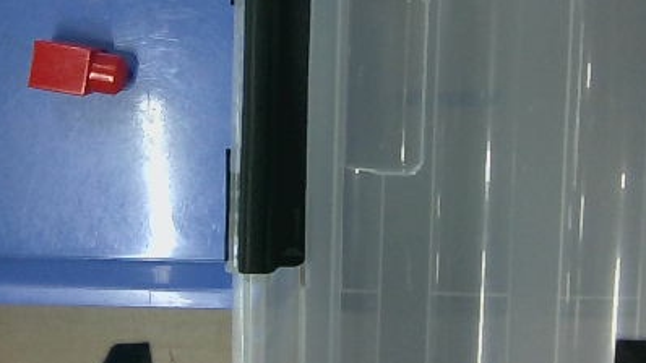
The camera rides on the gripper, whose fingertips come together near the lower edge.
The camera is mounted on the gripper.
Suppose you drive the end effector forward by 11 centimetres. Would you still come up short of the clip at pixel 275,76?
Answer: Yep
Suppose you drive the end effector forward by 60 centimetres. Would you still come up short of the red block at pixel 73,68?
Answer: Nope
Lateral offset, tool tip to the clip at pixel 275,76, in centimetres? Tell me briefly.
Answer: It comes to 3.7 centimetres left.
Which vertical way does the arm shift, in its camera's picture, to aim straight at the clip at pixel 275,76? Tell me briefly.
Answer: Head up to aim at the clip at pixel 275,76.
Left of the end effector or right of it, where's the red block at pixel 73,68? Tell me briefly.
Answer: Should be left.
